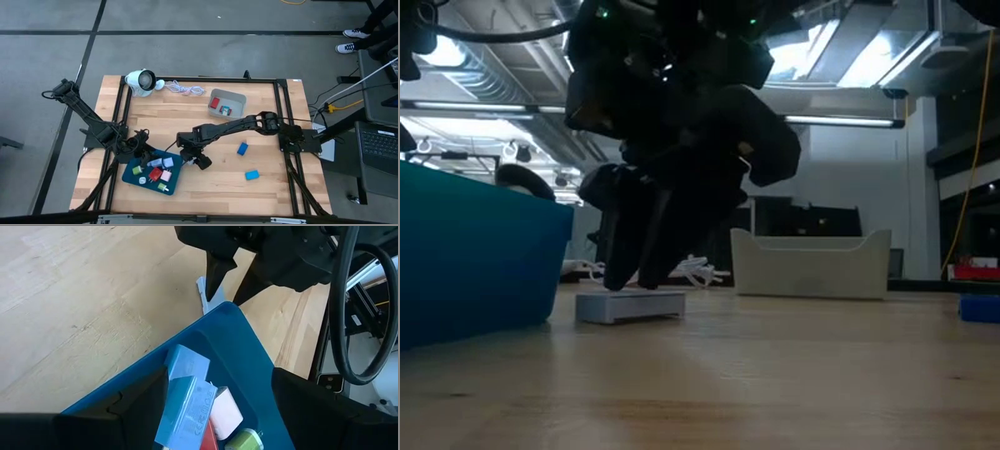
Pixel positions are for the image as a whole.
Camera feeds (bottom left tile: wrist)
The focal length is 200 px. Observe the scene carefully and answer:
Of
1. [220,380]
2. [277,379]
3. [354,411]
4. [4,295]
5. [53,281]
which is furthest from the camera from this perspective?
[220,380]

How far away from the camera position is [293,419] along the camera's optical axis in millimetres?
85

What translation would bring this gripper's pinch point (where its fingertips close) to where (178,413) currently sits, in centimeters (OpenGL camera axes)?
(-2.6, -3.4, -3.7)

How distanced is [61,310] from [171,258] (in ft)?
0.504

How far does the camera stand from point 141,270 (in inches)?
9.68

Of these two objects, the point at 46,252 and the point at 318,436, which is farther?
the point at 46,252

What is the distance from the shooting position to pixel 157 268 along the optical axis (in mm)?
260

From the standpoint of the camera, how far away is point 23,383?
16.0 centimetres

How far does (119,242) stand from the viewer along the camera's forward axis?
0.239 metres

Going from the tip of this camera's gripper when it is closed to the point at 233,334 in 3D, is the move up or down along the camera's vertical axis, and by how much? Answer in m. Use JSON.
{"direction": "up", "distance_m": 0.026}

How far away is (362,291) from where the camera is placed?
2.116 ft

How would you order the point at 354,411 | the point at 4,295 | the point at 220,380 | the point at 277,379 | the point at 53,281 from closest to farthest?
the point at 354,411 < the point at 277,379 < the point at 4,295 < the point at 53,281 < the point at 220,380

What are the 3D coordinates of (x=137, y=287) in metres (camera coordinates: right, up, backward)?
(-0.075, 0.063, -0.238)

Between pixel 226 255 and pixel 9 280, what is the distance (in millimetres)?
192

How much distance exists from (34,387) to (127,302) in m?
0.116

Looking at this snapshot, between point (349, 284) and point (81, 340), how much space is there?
0.661 m

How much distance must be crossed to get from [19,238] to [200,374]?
0.215 m

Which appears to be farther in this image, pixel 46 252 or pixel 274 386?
pixel 46 252

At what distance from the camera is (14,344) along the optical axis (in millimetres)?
163

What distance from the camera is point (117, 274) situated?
22.8cm

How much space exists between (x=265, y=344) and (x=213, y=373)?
0.430ft

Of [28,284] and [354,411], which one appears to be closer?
[354,411]

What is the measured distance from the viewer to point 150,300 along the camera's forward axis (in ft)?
0.796

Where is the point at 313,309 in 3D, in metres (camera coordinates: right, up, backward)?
(0.268, 0.073, -0.478)

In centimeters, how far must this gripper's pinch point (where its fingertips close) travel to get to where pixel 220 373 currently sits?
16.4

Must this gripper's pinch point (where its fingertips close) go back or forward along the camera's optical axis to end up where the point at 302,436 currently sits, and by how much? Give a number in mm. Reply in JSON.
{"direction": "back", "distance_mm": 31}

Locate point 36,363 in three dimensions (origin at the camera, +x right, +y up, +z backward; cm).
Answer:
(-13.9, -2.0, -16.8)
